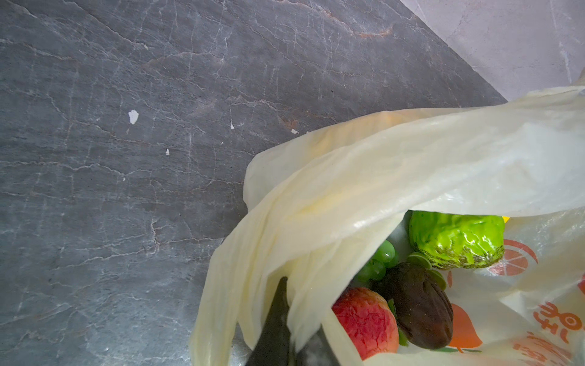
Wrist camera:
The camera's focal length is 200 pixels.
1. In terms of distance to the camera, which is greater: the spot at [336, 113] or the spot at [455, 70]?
spot at [455, 70]
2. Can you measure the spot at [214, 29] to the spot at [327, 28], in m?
0.130
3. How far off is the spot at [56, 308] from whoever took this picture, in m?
0.122
